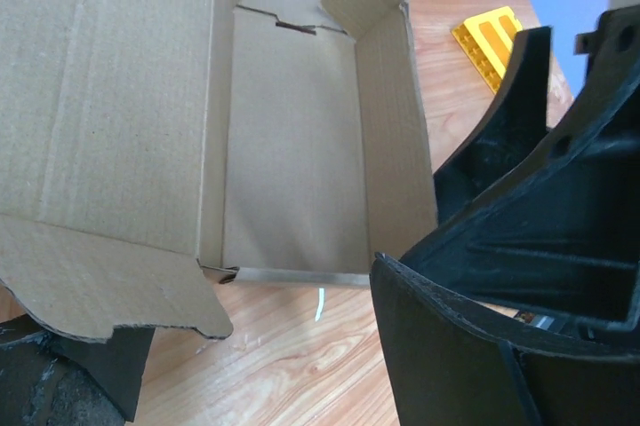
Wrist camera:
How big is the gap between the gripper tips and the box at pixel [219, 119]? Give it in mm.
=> I'd put it at 105 mm.
